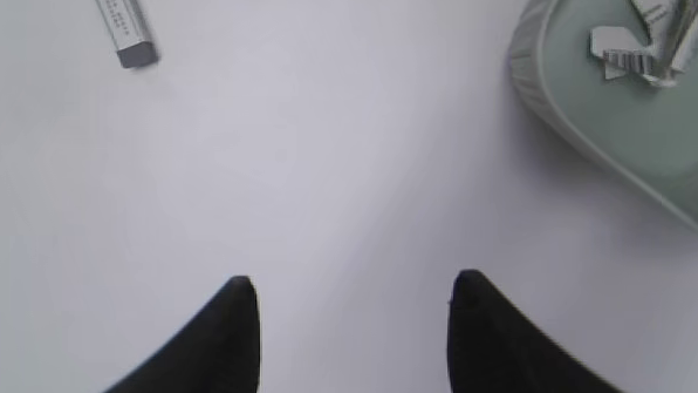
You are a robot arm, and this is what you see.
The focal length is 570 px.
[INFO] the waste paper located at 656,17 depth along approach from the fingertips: 18 centimetres
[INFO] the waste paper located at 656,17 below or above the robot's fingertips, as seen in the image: above
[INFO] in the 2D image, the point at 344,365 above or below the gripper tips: below
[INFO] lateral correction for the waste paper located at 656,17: 14 centimetres to the right
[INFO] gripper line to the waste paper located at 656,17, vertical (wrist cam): 4 centimetres up
